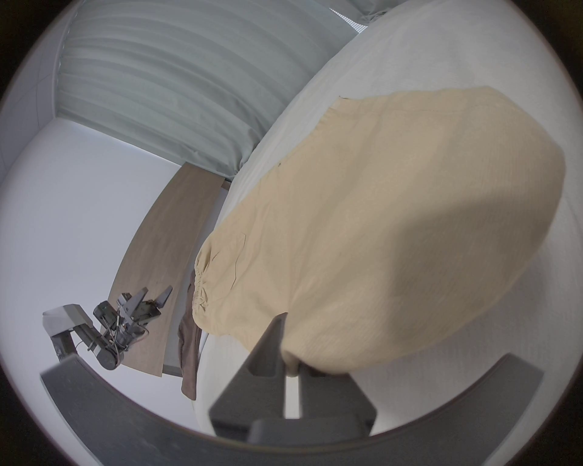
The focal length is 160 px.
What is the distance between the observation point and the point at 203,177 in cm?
118.5

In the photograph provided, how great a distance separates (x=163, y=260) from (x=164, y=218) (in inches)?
11.69

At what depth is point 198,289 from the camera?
1.210 feet

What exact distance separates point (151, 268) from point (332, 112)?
109.1cm

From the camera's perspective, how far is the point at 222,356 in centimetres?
21.7

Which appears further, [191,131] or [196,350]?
[191,131]

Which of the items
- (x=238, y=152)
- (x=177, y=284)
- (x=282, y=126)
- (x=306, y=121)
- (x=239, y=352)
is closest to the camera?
(x=239, y=352)

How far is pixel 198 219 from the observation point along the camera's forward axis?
1022mm

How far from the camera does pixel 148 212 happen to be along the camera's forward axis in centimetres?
82.7

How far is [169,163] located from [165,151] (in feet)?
0.392

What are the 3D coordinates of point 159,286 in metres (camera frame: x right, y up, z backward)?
(-0.742, -0.298, -0.705)

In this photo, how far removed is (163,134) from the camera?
910 mm

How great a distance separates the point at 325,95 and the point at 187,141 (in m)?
1.233

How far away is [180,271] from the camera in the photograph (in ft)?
2.664

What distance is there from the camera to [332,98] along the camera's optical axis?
0.240m

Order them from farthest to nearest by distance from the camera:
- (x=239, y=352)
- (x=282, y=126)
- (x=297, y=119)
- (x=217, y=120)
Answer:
(x=217, y=120) → (x=282, y=126) → (x=297, y=119) → (x=239, y=352)

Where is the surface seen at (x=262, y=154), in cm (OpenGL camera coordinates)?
(-11.9, 32.8, -60.9)

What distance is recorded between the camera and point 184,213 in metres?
0.980

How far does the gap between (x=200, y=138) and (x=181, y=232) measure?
0.743m

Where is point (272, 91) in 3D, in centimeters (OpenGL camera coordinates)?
(-11.2, 88.9, -77.2)

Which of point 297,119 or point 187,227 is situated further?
point 187,227

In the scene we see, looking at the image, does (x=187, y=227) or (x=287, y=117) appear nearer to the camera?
(x=287, y=117)

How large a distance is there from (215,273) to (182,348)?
0.353 m
